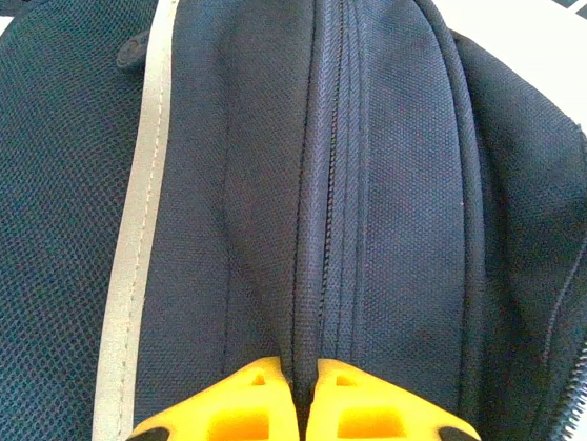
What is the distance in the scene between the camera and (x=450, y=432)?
62mm

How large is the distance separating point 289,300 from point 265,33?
0.075 m

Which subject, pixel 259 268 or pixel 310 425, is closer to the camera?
pixel 310 425

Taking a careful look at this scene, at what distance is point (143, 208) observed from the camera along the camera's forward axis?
0.124 metres

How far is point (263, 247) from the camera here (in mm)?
101

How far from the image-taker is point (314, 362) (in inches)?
3.33

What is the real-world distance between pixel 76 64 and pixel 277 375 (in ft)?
0.449

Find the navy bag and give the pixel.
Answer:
(398,186)

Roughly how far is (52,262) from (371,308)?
98 mm

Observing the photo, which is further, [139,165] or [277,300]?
[139,165]

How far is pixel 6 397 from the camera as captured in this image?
0.372ft

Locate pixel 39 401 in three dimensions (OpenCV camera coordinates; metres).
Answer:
(-0.071, 0.051, 0.114)

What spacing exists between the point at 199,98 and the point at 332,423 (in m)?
0.100

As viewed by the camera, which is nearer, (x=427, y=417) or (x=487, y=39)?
(x=427, y=417)

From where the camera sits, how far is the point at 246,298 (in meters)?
0.112

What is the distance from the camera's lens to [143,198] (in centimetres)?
12.5

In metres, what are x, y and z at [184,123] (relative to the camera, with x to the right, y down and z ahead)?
(-0.033, -0.030, 0.128)

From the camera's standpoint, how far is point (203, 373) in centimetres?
10.9
